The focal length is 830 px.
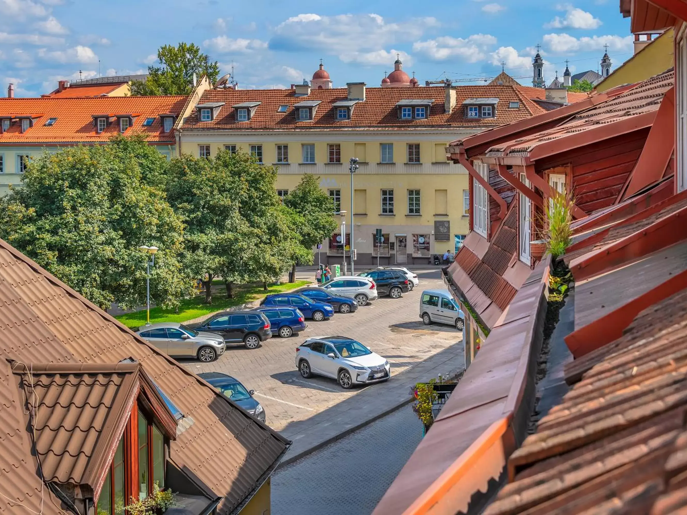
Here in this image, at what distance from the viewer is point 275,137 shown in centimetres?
6198

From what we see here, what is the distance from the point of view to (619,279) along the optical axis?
543 centimetres

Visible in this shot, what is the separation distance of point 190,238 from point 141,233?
589cm

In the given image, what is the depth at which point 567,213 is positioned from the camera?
24.5ft

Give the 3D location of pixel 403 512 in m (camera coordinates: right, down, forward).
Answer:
(0.19, 0.80, 2.59)

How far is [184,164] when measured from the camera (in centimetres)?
4621

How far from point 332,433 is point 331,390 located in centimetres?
499

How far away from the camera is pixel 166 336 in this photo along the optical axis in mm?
32966

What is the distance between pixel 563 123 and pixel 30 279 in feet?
28.5

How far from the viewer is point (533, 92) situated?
66.9m

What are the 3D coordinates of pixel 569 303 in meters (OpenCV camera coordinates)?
(1.58, 0.33, 5.80)

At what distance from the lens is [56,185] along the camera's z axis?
34245 millimetres

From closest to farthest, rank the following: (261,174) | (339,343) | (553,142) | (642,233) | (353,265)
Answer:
(642,233), (553,142), (339,343), (261,174), (353,265)

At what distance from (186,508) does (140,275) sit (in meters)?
25.1

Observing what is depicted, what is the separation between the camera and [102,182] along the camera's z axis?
3516 centimetres

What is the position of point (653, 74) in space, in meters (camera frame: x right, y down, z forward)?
(7.35, -4.33, 19.58)

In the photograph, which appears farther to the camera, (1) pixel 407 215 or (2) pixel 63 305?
(1) pixel 407 215

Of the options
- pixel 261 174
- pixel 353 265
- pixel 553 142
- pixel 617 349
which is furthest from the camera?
pixel 353 265

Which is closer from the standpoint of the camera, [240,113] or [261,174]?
[261,174]

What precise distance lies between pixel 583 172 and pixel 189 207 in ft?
115

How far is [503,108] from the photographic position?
59.3 metres

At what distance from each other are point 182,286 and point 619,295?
3309 cm

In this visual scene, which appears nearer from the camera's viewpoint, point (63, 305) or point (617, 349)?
point (617, 349)
